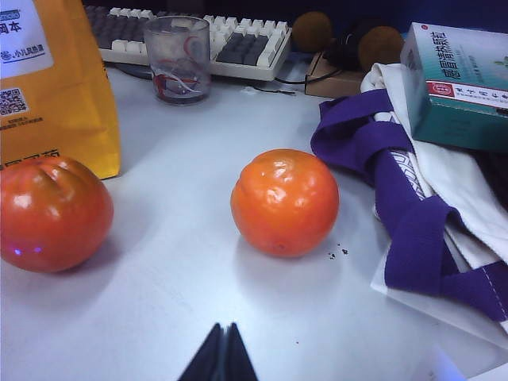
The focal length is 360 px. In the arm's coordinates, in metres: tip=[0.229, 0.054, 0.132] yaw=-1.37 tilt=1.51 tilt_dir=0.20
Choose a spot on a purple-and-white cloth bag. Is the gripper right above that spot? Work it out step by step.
Purple-and-white cloth bag: pixel (412, 198)
Going straight down, the gripper lands: below the image
Offset right in the image ≈ 0.115 m
Offset up in the image ≈ 0.151 m
Image right, in the arm's axes = (cos(yaw), sin(yaw)) = (cos(-1.37), sin(-1.37)) = (0.199, -0.980)
Image up, in the arm's axes = (-sin(yaw), cos(yaw)) = (0.980, 0.199)
Move = offset right * image right + offset up * image up = 0.115 * (0.199, -0.980) + 0.151 * (0.980, 0.199) = (0.171, -0.083) m
Goal = tip + move = (0.229, 0.054) + (0.171, -0.083) = (0.400, -0.029) m
Length of the move = sqrt(0.171^2 + (-0.083)^2) = 0.190 m
Lined up (within 0.02 m)? 0.190 >= 0.02, so no
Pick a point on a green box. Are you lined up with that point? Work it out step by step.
Green box: pixel (460, 84)
Going straight down, the gripper lands: below the image
Offset right in the image ≈ 0.163 m
Offset up in the image ≈ 0.225 m
Image right, in the arm's axes = (cos(yaw), sin(yaw)) = (cos(-1.37), sin(-1.37)) = (0.199, -0.980)
Image up, in the arm's axes = (-sin(yaw), cos(yaw)) = (0.980, 0.199)
Move = offset right * image right + offset up * image up = 0.163 * (0.199, -0.980) + 0.225 * (0.980, 0.199) = (0.253, -0.115) m
Goal = tip + move = (0.229, 0.054) + (0.253, -0.115) = (0.482, -0.061) m
Length of the move = sqrt(0.253^2 + (-0.115)^2) = 0.278 m
Lined up (within 0.02 m)? 0.278 >= 0.02, so no
